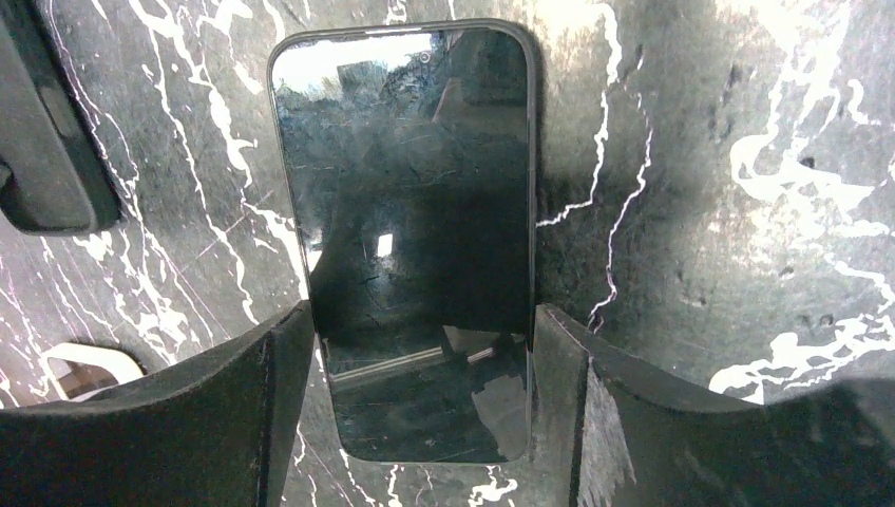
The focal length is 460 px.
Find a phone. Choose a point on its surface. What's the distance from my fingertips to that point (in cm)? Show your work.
Where the fingertips would meet: pixel (424, 312), depth ≈ 14.9 cm
Phone: pixel (405, 100), depth ≈ 12.5 cm
Forward = object depth - fingertip depth = 12.5 - 14.9 = -2.4 cm
Right of the fingertips ≈ -0.4 cm
Down from the fingertips ≈ -6.1 cm
Total distance = √(forward² + right² + down²) = √((-2.4)² + (-0.4)² + (-6.1)²) = 6.6 cm
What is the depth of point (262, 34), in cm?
14.8
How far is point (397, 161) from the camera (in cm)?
13.1
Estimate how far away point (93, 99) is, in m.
0.188
